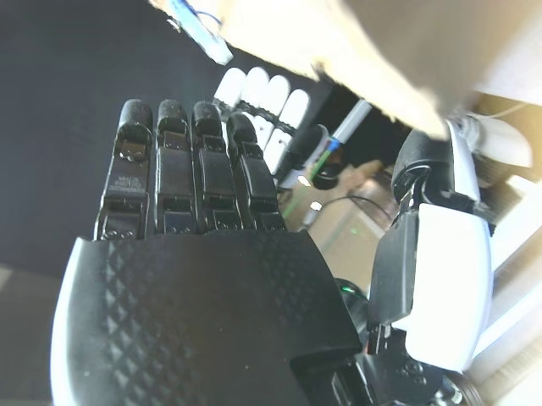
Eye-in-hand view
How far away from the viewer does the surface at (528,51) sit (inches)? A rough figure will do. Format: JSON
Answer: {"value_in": 8}
